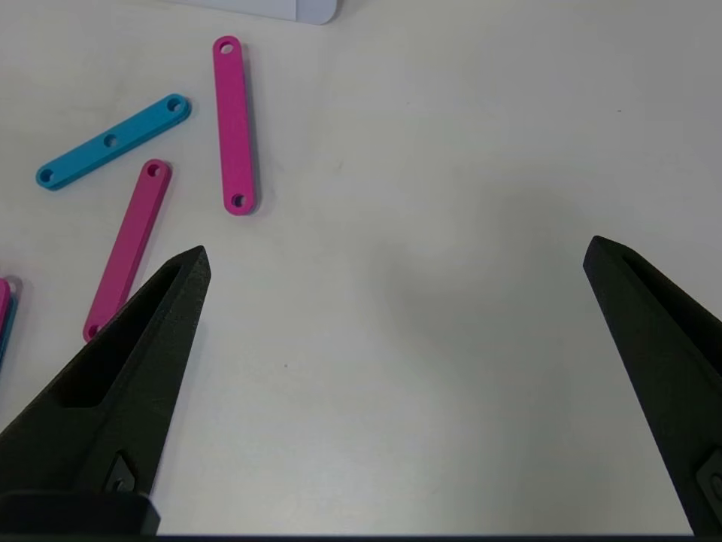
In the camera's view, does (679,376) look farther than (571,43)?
No

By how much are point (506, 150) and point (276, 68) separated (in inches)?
6.63

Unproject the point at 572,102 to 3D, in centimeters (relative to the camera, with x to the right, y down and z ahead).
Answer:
(13.7, -10.9, 31.7)

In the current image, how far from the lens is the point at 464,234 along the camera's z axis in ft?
1.002

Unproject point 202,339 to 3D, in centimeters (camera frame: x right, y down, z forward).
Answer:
(-10.0, 4.3, 30.8)

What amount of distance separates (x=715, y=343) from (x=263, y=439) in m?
0.253

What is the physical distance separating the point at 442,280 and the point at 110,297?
0.212 metres

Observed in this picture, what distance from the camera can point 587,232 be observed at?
0.298 metres

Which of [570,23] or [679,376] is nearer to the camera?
[679,376]

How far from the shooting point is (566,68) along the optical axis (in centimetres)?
32.2

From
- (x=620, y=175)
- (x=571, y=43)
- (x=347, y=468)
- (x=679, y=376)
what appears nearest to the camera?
(x=679, y=376)

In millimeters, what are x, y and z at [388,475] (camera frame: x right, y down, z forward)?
(16, 117, 279)

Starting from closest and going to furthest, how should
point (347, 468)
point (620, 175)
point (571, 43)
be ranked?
point (347, 468) < point (620, 175) < point (571, 43)

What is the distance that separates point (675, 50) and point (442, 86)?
152 mm

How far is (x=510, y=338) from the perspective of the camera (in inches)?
11.38

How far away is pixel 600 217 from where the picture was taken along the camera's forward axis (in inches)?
11.79

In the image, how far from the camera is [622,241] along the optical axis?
11.60 inches

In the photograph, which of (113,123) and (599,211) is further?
(113,123)

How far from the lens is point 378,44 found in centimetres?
34.0

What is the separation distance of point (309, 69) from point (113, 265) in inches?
7.36

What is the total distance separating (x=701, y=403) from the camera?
81 millimetres

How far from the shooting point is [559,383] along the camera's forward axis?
28.1 centimetres

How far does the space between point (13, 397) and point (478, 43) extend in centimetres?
38.6
